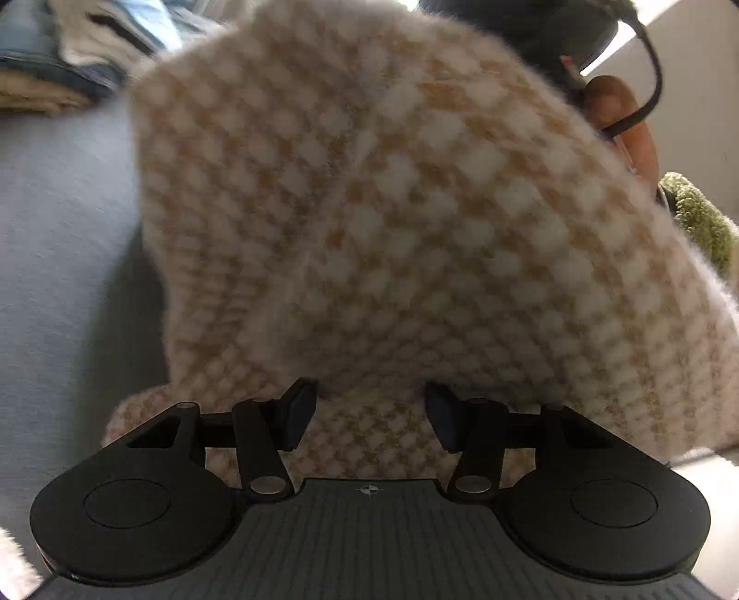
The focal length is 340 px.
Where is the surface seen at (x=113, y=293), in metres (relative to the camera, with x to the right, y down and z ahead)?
(-0.217, -0.014, 0.230)

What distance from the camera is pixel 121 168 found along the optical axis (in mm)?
284

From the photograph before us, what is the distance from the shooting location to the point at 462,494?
6.4cm

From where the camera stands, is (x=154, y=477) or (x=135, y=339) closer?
(x=154, y=477)

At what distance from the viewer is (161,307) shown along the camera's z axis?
0.841ft

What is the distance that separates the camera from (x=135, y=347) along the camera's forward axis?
22.5 centimetres

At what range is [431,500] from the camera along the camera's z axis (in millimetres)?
62

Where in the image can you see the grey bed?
(56, 259)

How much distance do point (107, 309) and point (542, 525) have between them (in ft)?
0.998

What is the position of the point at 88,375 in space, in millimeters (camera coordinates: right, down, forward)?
(-211, 48, 189)

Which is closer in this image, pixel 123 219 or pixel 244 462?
pixel 244 462

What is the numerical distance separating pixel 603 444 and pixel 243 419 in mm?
104

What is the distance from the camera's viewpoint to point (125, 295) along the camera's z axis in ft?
0.780

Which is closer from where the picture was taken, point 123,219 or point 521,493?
point 521,493

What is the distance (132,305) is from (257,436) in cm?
23.2

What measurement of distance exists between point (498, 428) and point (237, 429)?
2.86 inches

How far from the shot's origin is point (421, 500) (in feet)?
0.205

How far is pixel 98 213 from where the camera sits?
0.810 ft
